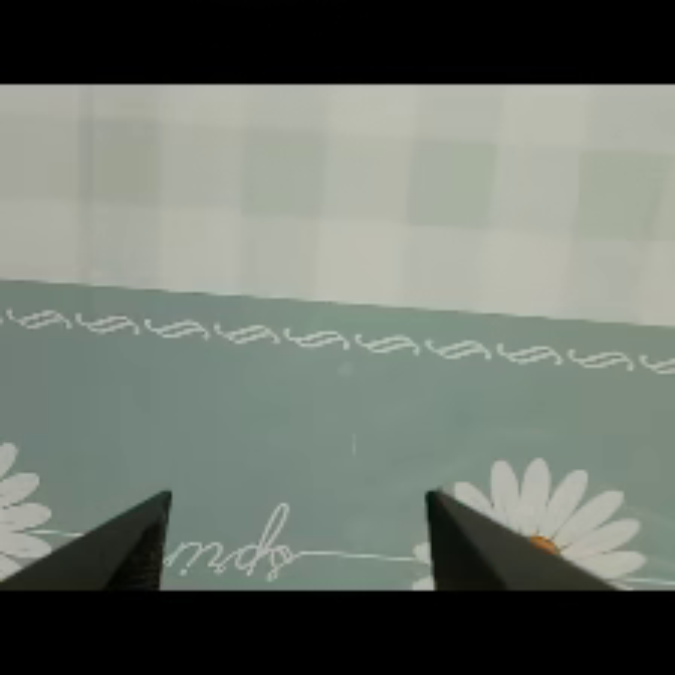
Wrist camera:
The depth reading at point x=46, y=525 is 0.374 metres.
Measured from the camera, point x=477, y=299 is 0.340 metres away.
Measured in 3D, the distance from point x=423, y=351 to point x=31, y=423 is 0.206 metres.
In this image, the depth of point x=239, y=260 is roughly 0.342 metres.
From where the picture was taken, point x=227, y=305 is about 0.347 metres away.
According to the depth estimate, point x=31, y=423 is 0.363 metres from the camera.
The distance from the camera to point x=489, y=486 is 0.358 metres.
